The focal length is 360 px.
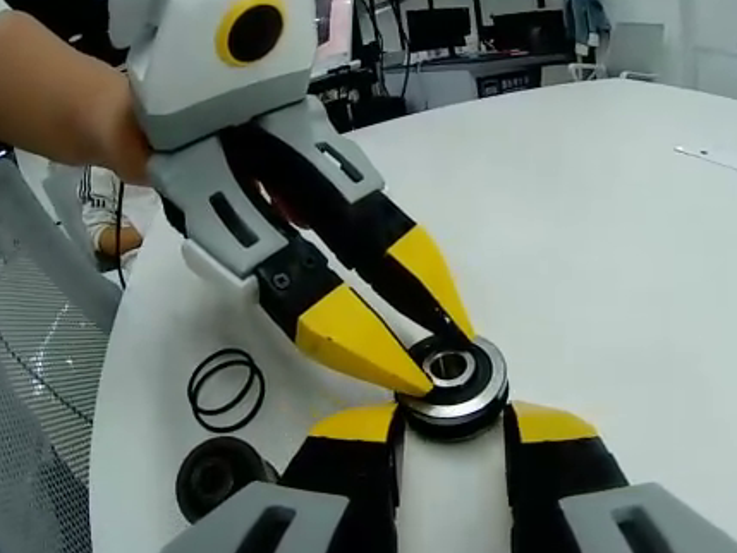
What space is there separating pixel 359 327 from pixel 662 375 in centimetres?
12.1

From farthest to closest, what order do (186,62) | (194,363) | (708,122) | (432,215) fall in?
1. (708,122)
2. (432,215)
3. (194,363)
4. (186,62)

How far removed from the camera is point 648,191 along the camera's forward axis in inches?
8.84

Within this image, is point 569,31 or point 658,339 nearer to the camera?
point 658,339

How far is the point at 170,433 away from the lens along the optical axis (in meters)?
0.15

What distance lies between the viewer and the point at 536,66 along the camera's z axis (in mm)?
1665

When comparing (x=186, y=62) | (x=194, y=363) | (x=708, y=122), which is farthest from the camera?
(x=708, y=122)

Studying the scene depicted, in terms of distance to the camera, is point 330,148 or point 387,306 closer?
point 330,148

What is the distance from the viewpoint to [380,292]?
0.502ft

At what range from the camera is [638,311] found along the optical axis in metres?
0.14

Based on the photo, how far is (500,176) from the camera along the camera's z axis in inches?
12.03

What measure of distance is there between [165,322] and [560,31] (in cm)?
249.1

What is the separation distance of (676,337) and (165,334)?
0.29 metres

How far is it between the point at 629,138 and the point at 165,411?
0.51 meters

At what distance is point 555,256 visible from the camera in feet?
0.63

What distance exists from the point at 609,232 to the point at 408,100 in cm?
238.0

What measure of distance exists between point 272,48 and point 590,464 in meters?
0.16

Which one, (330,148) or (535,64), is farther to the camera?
(535,64)

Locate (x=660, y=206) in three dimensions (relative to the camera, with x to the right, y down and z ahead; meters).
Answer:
(0.213, -0.047, 0.202)

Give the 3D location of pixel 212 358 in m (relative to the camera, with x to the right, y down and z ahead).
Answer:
(-0.091, 0.047, 0.192)

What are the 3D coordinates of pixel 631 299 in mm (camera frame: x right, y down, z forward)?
(128, 15, 146)

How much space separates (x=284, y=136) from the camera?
14.1 cm

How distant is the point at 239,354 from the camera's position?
0.622 feet
